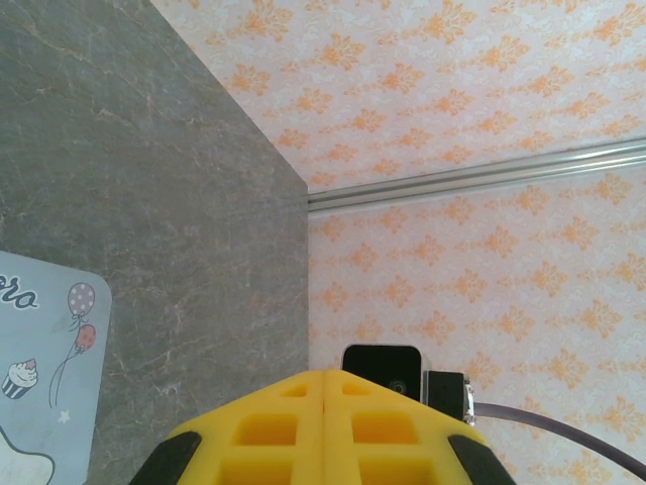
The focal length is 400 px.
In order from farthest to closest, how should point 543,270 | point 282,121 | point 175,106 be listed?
point 543,270 > point 282,121 > point 175,106

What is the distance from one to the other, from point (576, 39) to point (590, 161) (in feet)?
0.918

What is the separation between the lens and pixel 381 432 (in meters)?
0.073

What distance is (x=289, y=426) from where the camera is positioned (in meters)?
0.071

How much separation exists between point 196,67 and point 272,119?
0.498 ft

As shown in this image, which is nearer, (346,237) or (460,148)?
(460,148)

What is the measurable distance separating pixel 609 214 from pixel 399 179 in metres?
0.355

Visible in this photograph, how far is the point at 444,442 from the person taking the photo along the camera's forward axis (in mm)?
61

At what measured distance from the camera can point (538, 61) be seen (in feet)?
1.615

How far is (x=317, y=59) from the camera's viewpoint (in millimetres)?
486

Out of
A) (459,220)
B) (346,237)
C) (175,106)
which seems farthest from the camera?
(346,237)

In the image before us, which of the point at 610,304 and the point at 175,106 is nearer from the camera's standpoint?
the point at 175,106

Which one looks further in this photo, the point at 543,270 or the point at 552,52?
the point at 543,270

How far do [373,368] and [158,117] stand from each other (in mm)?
324

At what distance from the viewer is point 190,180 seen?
1.398 ft

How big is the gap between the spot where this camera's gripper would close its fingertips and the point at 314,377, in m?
0.009

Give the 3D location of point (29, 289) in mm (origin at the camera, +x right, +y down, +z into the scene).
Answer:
(-129, 21, 177)

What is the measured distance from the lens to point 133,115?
1.168ft

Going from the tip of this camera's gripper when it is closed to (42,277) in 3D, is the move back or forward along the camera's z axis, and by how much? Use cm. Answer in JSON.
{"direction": "forward", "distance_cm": 8.9}

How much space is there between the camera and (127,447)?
0.308 metres

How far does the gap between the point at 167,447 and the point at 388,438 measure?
0.126ft

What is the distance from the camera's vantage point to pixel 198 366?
0.402 m

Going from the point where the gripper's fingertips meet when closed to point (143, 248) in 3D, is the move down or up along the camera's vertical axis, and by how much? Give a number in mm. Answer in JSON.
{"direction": "up", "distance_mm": 31}

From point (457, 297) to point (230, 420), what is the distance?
681mm

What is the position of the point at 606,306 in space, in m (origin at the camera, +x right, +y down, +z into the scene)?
(0.451, 0.099, 0.616)

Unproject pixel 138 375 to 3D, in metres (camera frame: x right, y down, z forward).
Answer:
(-0.149, 0.109, 0.327)

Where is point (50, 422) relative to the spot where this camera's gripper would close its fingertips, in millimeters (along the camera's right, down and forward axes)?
(-123, 47, 86)
